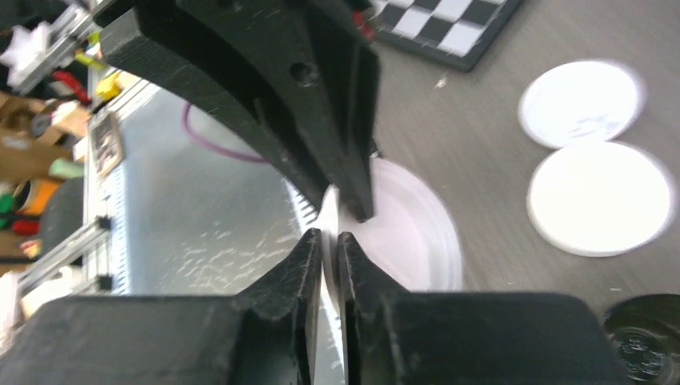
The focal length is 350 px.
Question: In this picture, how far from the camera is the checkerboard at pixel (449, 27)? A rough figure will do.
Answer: 0.40 m.

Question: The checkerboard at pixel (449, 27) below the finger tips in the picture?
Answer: No.

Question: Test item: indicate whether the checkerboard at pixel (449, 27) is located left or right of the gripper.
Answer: Right.

